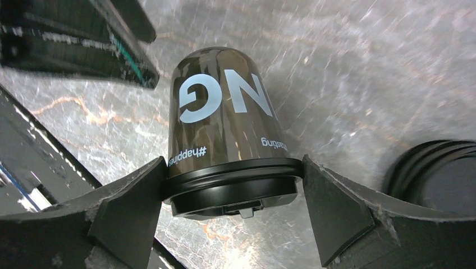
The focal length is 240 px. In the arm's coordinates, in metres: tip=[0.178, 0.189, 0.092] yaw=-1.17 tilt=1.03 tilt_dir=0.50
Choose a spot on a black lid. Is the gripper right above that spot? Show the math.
Black lid: pixel (232, 182)
Spot straight below the gripper: (234, 162)
Offset right in the image ≈ 0.006 m
Offset up in the image ≈ -0.010 m
Image right, in the arm's axes = (cos(yaw), sin(yaw)) = (cos(-1.17), sin(-1.17)) = (0.390, -0.921)
Image up, in the arm's axes = (-sin(yaw), cos(yaw)) = (0.921, 0.390)
Move = offset right × image right + offset up × image up = 0.006 × (0.390, -0.921) + (-0.010) × (0.921, 0.390) = (-0.007, -0.009) m
Goal = tip + move = (0.178, 0.189) + (-0.007, -0.009) = (0.171, 0.180) m
Length of the move = √((-0.007)² + (-0.009)²) = 0.011 m
Lined up (within 0.02 m)? 0.011 < 0.02, so yes
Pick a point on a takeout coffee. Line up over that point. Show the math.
Takeout coffee: pixel (222, 112)
Spot straight below the gripper: (234, 162)
Offset right in the image ≈ -0.002 m
Offset up in the image ≈ 0.026 m
Image right, in the arm's axes = (cos(yaw), sin(yaw)) = (cos(-1.17), sin(-1.17)) = (0.390, -0.921)
Image up, in the arm's axes = (-sin(yaw), cos(yaw)) = (0.921, 0.390)
Move = offset right × image right + offset up × image up = -0.002 × (0.390, -0.921) + 0.026 × (0.921, 0.390) = (0.023, 0.012) m
Goal = tip + move = (0.178, 0.189) + (0.023, 0.012) = (0.201, 0.201) m
Length of the move = √(0.023² + 0.012²) = 0.026 m
Lined up to begin with (within 0.02 m)? 0.026 ≥ 0.02, so no
